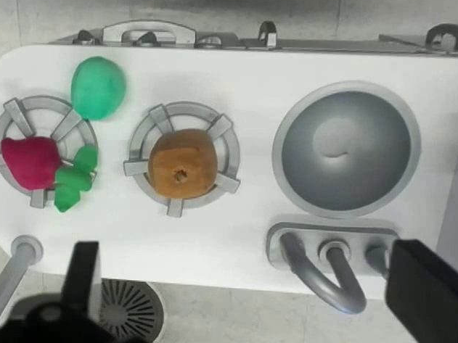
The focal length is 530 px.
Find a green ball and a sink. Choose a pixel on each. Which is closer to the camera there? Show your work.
Green ball: at (97, 88), depth ≈ 56.7 cm
Sink: at (345, 149), depth ≈ 62.7 cm
Comparison: 56.7 < 62.7
Answer: green ball
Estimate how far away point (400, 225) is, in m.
0.633
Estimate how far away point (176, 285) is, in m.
1.268
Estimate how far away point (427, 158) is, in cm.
60.3
